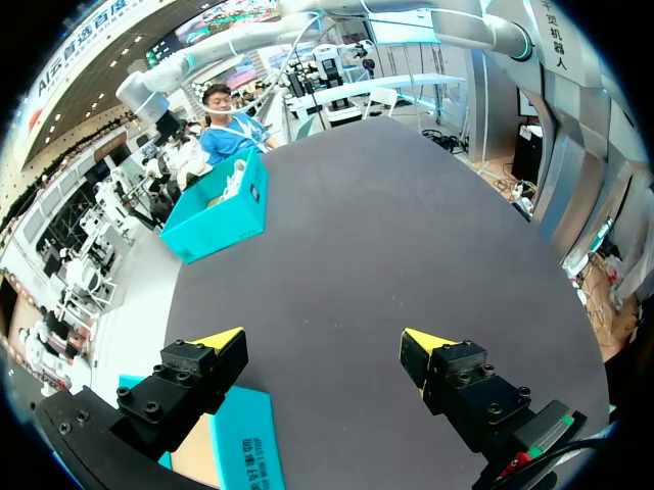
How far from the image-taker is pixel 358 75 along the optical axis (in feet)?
13.392

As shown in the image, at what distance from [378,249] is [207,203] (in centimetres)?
76.1

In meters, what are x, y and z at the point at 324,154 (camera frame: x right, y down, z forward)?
(-0.001, -0.376, 0.791)

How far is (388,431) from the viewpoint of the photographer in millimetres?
218

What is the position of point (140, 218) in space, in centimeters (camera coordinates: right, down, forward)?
(-136.4, -23.3, 115.7)

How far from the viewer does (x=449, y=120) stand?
2227mm

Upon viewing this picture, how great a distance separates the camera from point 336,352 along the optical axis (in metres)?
0.324

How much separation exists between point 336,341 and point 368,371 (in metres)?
0.074

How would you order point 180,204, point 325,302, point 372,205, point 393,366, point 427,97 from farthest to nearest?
1. point 427,97
2. point 180,204
3. point 372,205
4. point 325,302
5. point 393,366

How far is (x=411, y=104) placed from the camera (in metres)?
3.205

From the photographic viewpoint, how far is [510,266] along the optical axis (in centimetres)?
30.7

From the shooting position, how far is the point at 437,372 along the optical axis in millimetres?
67

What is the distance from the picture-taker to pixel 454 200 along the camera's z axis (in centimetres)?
45.4

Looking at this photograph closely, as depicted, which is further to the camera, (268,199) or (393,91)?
(393,91)

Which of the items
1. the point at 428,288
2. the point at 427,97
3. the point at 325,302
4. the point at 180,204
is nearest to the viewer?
the point at 428,288

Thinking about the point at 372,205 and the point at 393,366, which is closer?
the point at 393,366

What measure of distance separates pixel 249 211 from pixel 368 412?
50.5cm

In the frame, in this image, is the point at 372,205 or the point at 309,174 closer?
the point at 372,205

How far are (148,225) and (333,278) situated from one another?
1457 millimetres

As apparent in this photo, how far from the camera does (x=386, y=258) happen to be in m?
0.412

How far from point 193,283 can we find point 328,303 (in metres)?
0.412

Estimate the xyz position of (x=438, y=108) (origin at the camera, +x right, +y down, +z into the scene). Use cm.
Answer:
(167.6, -208.2, 234.3)

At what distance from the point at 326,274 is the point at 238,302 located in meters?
0.208
